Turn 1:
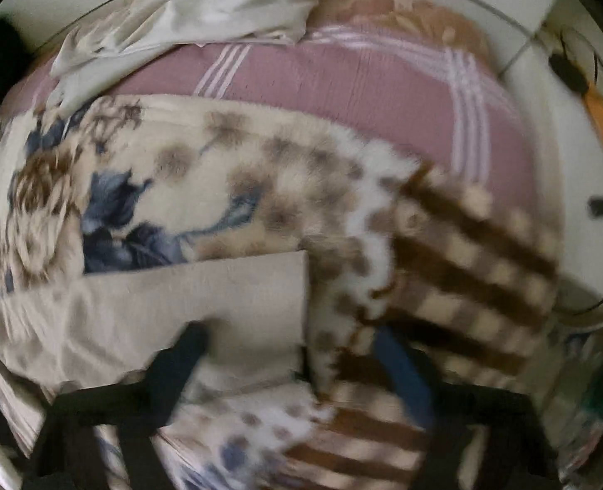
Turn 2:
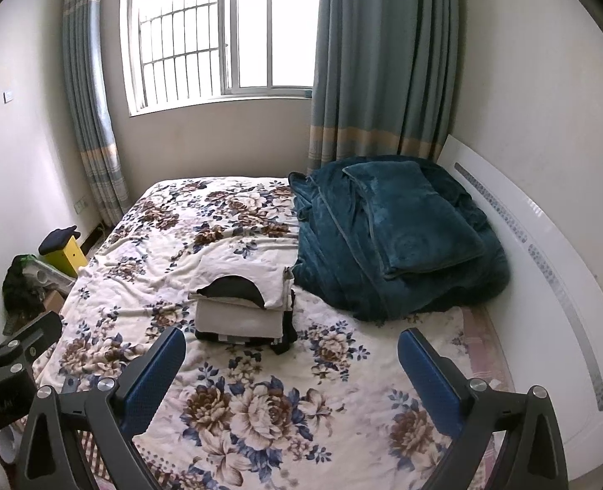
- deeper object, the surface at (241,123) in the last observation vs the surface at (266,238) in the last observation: The surface at (241,123) in the last observation
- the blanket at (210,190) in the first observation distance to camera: 115 mm
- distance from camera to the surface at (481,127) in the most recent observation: 966 mm
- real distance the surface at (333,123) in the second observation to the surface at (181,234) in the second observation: 1043 mm
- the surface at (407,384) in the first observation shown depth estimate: 76 mm
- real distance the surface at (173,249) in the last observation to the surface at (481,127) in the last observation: 1582 mm
